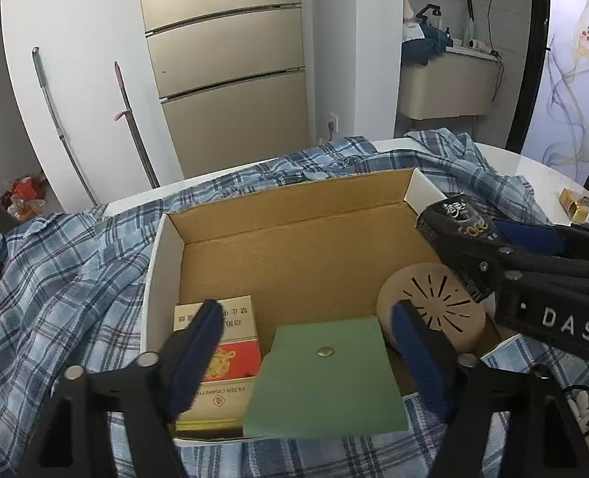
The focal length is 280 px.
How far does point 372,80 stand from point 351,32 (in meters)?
0.240

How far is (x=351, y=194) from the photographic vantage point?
0.838ft

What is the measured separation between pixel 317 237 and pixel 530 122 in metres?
1.974

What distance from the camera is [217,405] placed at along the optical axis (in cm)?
12.9

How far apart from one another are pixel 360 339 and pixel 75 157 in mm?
1715

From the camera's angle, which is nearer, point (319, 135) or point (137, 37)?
point (137, 37)

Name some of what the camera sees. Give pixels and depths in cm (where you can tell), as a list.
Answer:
- red cigarette pack (226, 350): 15.5 cm
- green card (326, 382): 12.3 cm
- blue plaid shirt (58, 286)
- open cardboard box (299, 240): 24.7 cm

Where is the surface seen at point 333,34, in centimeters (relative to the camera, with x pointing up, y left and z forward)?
(94.9, -17.2, 104.0)

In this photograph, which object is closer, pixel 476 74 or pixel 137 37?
pixel 137 37

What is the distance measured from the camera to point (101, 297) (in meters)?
0.201

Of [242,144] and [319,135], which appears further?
[319,135]

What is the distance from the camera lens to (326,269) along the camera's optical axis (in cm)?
22.4

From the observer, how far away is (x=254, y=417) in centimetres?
10.5

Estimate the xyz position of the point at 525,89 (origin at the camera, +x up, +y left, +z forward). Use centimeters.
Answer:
(95.8, -148.3, 114.5)

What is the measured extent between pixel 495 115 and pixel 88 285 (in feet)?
7.354

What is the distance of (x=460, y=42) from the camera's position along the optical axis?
4.252ft

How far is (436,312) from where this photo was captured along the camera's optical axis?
0.552 feet

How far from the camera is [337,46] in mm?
1058
